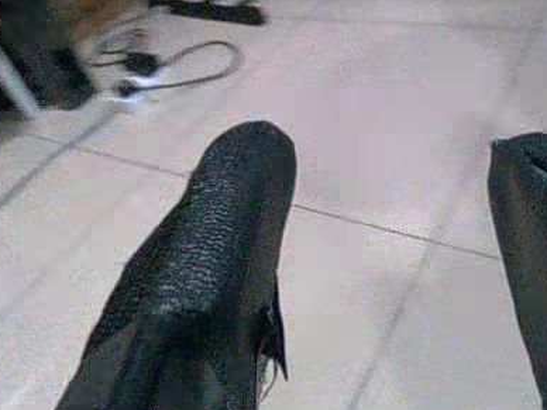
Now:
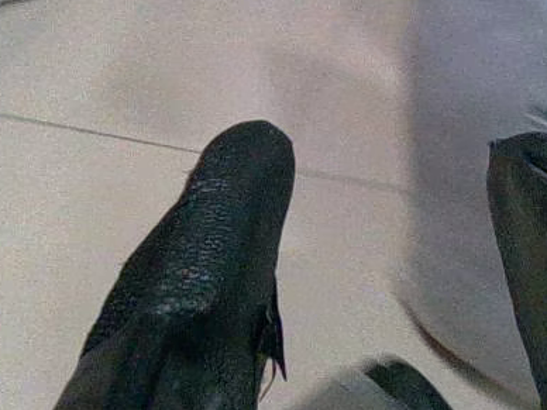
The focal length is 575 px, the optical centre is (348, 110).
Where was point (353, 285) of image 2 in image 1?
[517, 358]
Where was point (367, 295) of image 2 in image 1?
[532, 370]
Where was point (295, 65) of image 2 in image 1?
[454, 141]
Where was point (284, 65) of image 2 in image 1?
[443, 141]
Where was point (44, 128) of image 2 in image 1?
hidden
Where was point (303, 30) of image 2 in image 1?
[462, 109]
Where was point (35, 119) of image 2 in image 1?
hidden
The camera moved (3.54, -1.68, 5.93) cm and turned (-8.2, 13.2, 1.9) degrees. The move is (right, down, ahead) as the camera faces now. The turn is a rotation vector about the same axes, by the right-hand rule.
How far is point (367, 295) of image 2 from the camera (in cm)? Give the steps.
Match in image 1: (532, 370)
Lens distortion: small
Without the rotation = (532, 370) rotated by (8.2, -13.2, -1.9) degrees = (394, 264)
Disparity in y = 264 − 295 = -31 px
Pixels from centre = 264 − 110 = 154 px
Depth = (focal length × move down − pixels from centre × move ahead) ÷ disparity = (575 × (-1.68) − 154 × 5.93) ÷ (-31) = (-966 − 913.22) ÷ (-31) = -1879.22 ÷ (-31) = 60.6 cm
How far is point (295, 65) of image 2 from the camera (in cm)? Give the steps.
Match in image 1: (454, 141)
Lens distortion: small
Without the rotation = (454, 141) rotated by (8.2, -13.2, -1.9) degrees = (320, 57)
Disparity in x = 320 − 295 = 25 px
Pixels from centre = 320 − 348 = -28 px
Depth = (focal length × move right − pixels from centre × move ahead) ÷ disparity = (575 × 3.54 − (-28) × 5.93) ÷ 25 = (2035.5 − (-166.04)) ÷ 25 = 2201.54 ÷ 25 = 88.1 cm
